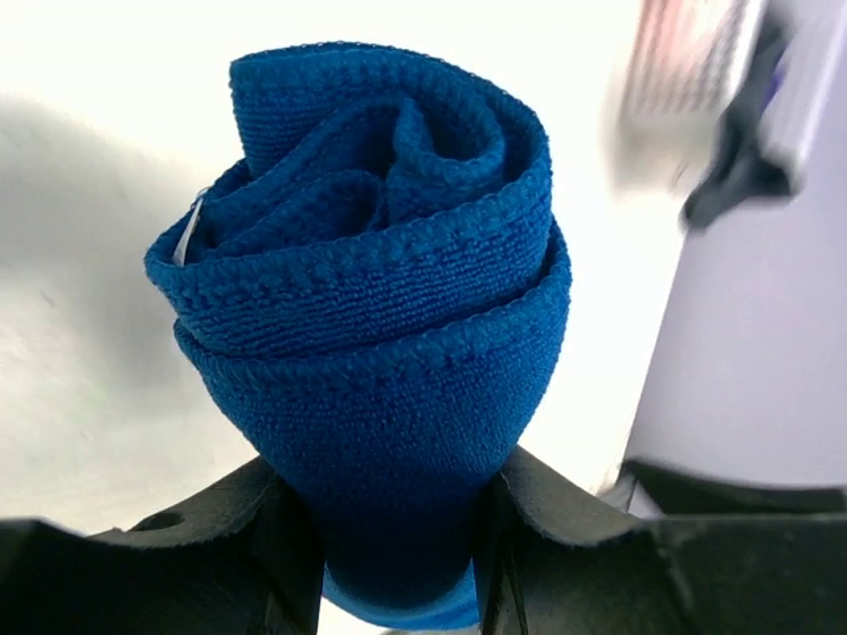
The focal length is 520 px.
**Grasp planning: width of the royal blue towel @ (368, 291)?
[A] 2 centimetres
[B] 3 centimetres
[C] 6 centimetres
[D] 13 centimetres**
[C] 6 centimetres

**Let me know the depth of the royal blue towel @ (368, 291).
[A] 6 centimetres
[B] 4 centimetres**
[A] 6 centimetres

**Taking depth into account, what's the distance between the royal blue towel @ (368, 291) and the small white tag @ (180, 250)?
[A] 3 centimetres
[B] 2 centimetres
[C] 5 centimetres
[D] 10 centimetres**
[A] 3 centimetres

